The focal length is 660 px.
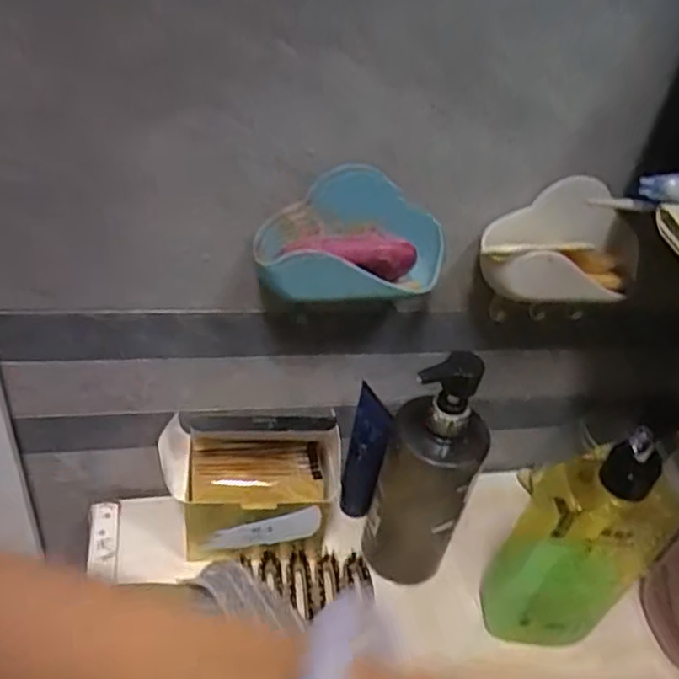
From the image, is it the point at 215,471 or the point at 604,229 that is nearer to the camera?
the point at 604,229

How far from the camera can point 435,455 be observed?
453mm

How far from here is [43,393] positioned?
1.560 ft

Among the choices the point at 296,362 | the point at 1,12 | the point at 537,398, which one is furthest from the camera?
the point at 537,398

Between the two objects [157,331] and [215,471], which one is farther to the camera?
[215,471]

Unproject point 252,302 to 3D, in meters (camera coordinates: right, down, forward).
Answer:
(-0.060, -0.026, 0.460)

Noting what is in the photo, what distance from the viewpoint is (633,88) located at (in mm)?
410

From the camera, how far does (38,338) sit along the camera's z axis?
442mm

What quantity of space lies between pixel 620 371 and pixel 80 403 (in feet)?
1.431

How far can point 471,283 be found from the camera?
1.597 ft

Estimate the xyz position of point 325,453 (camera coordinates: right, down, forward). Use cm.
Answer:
(-1.1, 9.0, 52.6)

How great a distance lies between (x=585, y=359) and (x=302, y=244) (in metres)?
0.288

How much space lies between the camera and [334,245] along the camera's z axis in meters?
0.408

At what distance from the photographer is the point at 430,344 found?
1.707 ft

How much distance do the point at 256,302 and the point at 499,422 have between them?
0.851 ft

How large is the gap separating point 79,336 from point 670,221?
380 millimetres

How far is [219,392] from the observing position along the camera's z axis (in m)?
0.508

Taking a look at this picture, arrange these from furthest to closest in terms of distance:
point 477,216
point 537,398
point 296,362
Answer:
point 537,398 > point 296,362 > point 477,216

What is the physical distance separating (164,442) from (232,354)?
3.14 inches

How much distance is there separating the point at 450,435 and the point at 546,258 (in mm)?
132

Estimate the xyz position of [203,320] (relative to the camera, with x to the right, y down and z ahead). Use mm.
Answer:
(-94, -13, 461)

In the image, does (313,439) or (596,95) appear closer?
(596,95)

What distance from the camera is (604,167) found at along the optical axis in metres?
0.441
